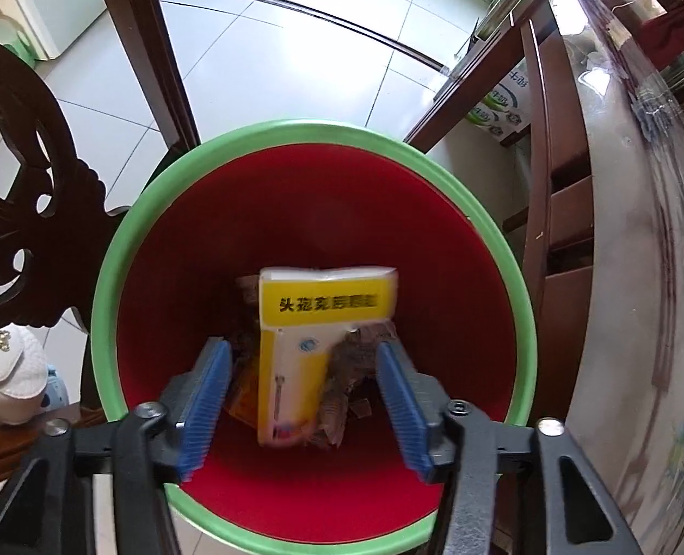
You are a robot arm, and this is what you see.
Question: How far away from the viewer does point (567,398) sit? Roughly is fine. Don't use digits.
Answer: Fourteen centimetres

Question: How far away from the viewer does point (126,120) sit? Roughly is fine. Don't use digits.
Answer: Seventy-five centimetres

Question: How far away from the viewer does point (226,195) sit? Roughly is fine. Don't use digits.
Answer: Seventeen centimetres

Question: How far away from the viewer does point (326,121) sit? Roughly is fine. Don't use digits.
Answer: Seventeen centimetres

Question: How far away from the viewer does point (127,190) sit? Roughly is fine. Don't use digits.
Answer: Seventy-four centimetres

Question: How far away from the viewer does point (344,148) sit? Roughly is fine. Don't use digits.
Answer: Eighteen centimetres

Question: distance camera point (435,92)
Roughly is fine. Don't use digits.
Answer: One hundred six centimetres

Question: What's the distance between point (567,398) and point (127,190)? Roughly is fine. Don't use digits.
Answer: Ninety-six centimetres

